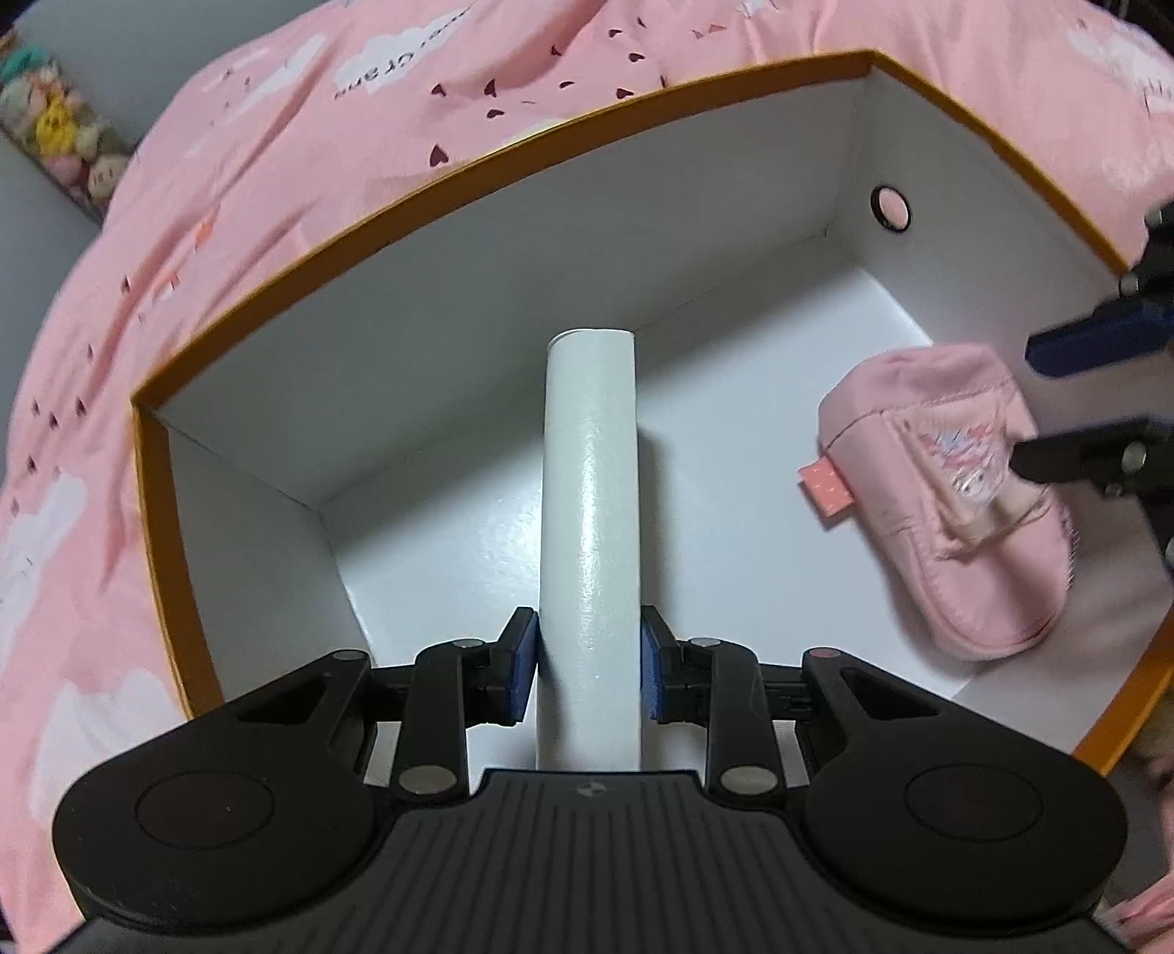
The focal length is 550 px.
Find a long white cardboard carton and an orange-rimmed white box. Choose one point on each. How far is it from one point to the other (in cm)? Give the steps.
Long white cardboard carton: at (588, 514), depth ≈ 14.8 cm
Orange-rimmed white box: at (513, 243), depth ≈ 16.0 cm
Offset in the image plane ≈ 8.8 cm
Depth offset = 16.0 - 14.8 = 1.2 cm
Total distance = sqrt(offset in the image plane^2 + depth offset^2) = sqrt(8.8^2 + 1.2^2) = 8.9 cm
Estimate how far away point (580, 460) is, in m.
0.153
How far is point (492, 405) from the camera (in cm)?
23.5
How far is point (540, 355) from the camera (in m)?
0.222
